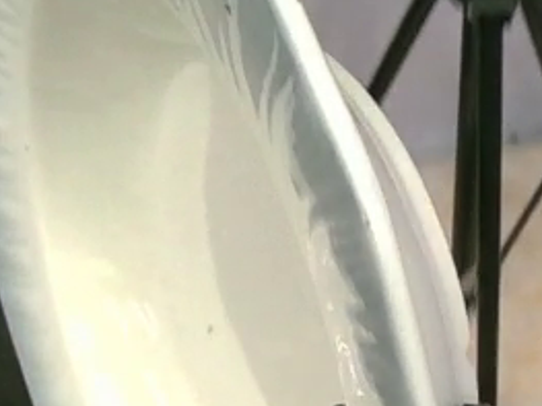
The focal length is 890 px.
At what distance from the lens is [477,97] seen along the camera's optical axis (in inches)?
18.48

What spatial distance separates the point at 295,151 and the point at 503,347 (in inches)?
21.95

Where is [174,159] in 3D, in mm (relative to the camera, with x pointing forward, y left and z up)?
(226, 22, 10)

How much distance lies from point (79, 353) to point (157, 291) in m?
0.027

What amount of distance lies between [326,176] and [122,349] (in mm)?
145

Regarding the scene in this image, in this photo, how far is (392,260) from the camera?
0.113m

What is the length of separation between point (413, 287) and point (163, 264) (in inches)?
5.26

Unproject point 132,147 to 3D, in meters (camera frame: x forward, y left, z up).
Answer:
(0.228, 0.032, 0.013)

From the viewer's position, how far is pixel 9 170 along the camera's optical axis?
238 millimetres

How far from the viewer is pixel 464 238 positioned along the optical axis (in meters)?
0.575

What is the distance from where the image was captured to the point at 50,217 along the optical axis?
241mm

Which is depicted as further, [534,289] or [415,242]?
[534,289]

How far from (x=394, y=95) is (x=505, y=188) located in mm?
124

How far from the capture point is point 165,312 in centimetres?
24.3

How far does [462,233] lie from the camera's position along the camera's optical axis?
574 millimetres

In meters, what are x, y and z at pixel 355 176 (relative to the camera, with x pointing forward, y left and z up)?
(0.111, -0.011, 0.003)

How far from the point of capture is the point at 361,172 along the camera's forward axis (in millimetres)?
112

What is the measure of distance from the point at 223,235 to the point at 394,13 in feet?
1.724

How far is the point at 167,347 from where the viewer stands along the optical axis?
243 millimetres
